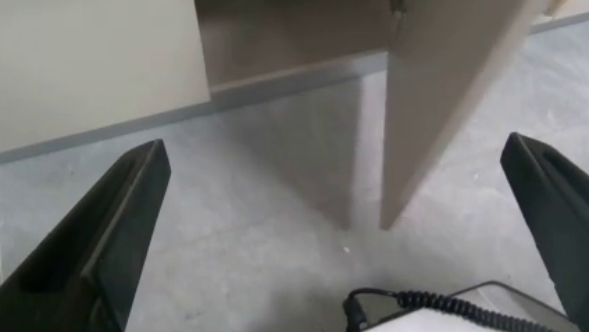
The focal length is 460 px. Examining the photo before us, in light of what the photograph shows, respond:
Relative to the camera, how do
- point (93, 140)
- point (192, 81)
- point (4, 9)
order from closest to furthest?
point (4, 9) < point (192, 81) < point (93, 140)

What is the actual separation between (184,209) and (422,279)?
1.548ft

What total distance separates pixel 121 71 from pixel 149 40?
0.241 feet

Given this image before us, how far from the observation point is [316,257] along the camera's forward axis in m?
0.850

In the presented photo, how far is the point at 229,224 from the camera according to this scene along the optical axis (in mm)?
872

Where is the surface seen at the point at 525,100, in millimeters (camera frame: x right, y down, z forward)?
(542, -153, 1054)

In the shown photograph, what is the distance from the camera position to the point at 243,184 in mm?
913

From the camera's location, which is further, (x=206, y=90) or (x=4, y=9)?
(x=206, y=90)

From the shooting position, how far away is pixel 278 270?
2.735 feet

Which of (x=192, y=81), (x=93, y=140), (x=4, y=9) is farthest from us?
(x=93, y=140)

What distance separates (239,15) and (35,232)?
56.9 cm

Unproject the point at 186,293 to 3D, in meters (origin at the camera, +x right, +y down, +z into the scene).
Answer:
(-0.190, 0.226, 0.802)

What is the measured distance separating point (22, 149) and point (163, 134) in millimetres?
253

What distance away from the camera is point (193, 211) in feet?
2.882

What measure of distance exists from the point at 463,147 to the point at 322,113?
31.5 centimetres

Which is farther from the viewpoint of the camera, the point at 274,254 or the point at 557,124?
the point at 557,124

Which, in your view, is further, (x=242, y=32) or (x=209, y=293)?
(x=242, y=32)

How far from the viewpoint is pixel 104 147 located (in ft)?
3.007

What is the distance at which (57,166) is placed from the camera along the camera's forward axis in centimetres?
89.0

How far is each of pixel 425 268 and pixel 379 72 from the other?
45.9cm

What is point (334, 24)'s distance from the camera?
95.5 cm

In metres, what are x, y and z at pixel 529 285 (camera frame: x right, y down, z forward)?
(0.443, 0.225, 0.839)

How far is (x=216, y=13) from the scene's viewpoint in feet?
3.079
